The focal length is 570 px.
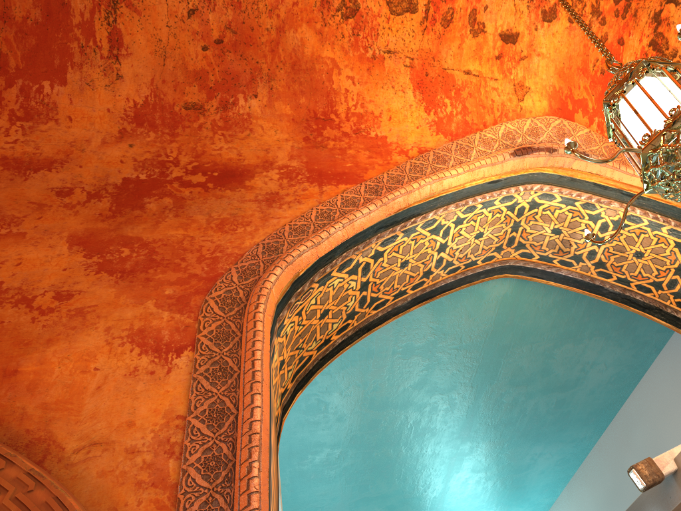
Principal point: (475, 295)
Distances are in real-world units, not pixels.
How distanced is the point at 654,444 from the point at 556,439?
54.3 inches

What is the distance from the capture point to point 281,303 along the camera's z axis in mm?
2849

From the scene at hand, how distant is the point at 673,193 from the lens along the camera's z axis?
2.81 metres

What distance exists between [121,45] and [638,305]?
412 cm

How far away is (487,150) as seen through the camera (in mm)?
3865

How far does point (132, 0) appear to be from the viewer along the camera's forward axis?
335 cm

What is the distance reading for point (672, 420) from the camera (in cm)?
644

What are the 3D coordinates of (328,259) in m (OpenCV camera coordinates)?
(-0.84, -0.20, 3.17)

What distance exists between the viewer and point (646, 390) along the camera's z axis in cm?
690

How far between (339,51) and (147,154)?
4.44 ft

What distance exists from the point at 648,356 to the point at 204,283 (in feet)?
17.0

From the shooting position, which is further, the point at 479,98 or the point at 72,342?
the point at 479,98

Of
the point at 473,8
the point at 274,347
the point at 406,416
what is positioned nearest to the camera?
the point at 274,347

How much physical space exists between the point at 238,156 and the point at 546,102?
218 cm

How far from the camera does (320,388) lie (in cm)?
552

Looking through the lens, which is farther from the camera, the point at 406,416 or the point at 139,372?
the point at 406,416

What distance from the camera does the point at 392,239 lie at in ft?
11.8

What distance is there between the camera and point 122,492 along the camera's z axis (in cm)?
200

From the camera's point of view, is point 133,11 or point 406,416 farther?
point 406,416

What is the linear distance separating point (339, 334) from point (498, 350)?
231cm

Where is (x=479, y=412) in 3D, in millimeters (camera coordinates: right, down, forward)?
(56, 1365, 6627)

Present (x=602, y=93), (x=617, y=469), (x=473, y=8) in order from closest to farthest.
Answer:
(x=473, y=8) → (x=602, y=93) → (x=617, y=469)

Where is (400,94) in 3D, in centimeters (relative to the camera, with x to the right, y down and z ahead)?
(-54, -137, 386)
